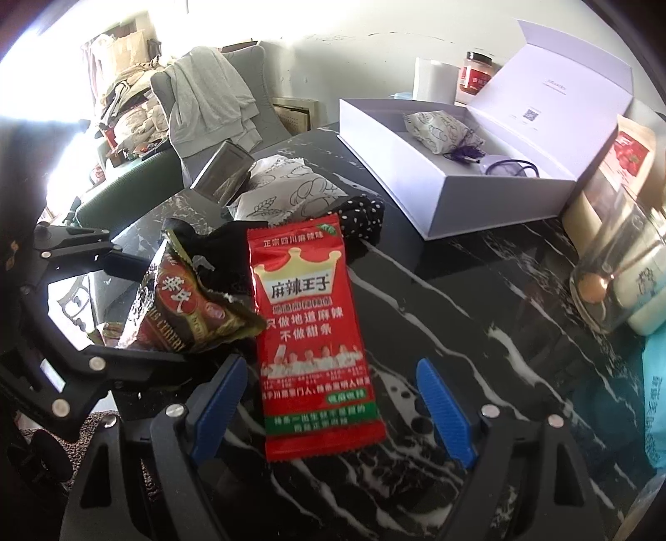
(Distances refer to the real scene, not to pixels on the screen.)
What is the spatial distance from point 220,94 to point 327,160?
0.722 meters

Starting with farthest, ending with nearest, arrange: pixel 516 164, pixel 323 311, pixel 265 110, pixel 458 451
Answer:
pixel 265 110 > pixel 516 164 > pixel 323 311 > pixel 458 451

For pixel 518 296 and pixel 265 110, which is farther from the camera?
pixel 265 110

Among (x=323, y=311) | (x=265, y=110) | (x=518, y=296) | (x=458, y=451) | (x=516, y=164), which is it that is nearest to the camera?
(x=458, y=451)

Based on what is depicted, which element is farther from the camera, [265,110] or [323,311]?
[265,110]

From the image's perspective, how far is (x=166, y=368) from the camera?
0.096 m

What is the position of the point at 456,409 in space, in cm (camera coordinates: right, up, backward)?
(4.2, -4.1, -7.2)

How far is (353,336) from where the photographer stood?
0.126m

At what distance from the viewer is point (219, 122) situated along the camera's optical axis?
2.195ft

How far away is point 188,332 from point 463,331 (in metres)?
0.155

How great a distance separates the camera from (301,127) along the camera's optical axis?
34.48 inches

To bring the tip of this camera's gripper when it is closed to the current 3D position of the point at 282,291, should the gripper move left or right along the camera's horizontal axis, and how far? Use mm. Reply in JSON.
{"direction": "left", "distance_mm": 28}

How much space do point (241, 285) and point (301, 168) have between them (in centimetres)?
9.6

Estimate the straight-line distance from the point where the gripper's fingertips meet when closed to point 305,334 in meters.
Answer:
0.019

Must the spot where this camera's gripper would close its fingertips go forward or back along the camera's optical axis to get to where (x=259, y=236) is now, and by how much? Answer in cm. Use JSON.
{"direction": "forward", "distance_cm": 2.8}

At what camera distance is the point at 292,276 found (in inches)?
5.54

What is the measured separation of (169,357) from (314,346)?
0.071 metres

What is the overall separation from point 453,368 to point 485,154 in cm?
33.1

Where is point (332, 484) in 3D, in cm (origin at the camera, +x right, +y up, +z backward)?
(0.1, -9.5, -9.7)

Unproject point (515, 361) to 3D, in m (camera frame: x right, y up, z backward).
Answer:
(0.118, -0.047, -0.128)

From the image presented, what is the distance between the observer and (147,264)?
0.148m

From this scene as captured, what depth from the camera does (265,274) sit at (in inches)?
5.62

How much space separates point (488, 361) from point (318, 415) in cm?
10.5

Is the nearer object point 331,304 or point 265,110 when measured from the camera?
point 331,304

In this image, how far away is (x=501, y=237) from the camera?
193mm

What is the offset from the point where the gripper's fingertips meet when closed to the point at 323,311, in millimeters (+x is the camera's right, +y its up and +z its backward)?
(-5, 24, -3)

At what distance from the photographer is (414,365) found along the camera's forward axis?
133mm
